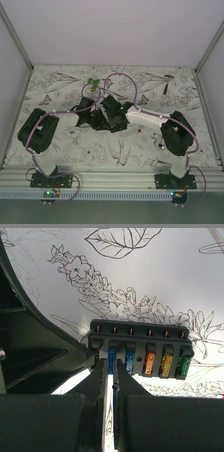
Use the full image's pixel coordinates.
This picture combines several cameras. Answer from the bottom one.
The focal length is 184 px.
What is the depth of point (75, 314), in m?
0.179
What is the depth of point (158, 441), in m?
0.030
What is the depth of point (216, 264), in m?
0.158
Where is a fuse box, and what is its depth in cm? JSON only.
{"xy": [139, 338], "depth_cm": 15.9}
